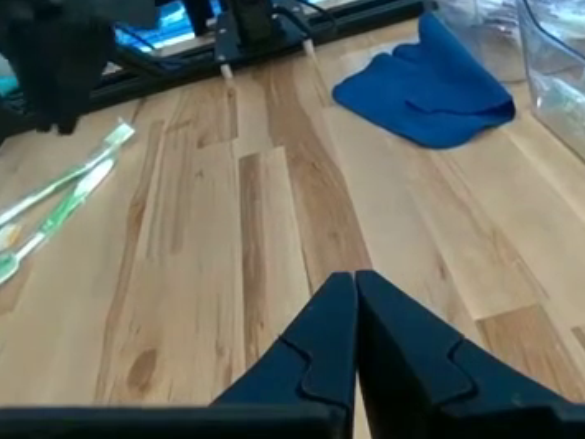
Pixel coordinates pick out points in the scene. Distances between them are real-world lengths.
> Give an estimate of the distance between pixel column 424, row 144 and pixel column 427, row 84. Tell me briefly.
Roughly 9.8 cm.
> Please tell me the depth of pixel column 218, row 188 as seen from the camera. Tell me briefly.
Maybe 46.9 cm.
> How far off is pixel column 544, row 50 from whoever took this picture? Tell me briefly.
40.5 cm.
> which is nearer, pixel column 424, row 144 or pixel column 332, row 109
Tell me briefly.
That's pixel column 424, row 144.
> How far away from the viewer does pixel column 236, row 169 sit? Tell me briefly.
Close to 48.9 cm.
> Please estimate how far pixel column 332, row 109 lies from pixel column 236, row 169. Tell me briefly.
Somewhere around 11.7 cm.
